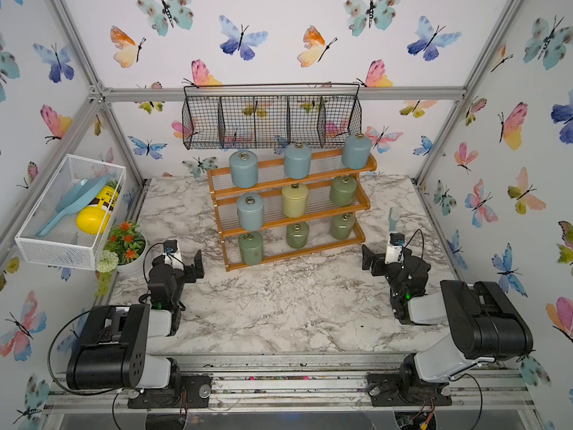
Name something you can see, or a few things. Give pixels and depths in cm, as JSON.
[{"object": "yellow-green canister", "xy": [294, 196], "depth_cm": 86.7}, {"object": "green canister", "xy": [251, 243], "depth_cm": 92.3}, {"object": "aluminium base rail", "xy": [237, 380], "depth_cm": 78.1}, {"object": "potted orange flower plant", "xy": [125, 253], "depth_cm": 86.4}, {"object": "green canister", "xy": [342, 190], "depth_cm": 91.0}]
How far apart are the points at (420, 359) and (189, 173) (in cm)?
101.5
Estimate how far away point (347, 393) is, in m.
0.76
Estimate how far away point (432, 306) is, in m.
0.62
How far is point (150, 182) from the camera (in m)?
1.24
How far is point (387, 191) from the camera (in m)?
1.21
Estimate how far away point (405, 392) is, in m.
0.69
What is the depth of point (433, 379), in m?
0.61
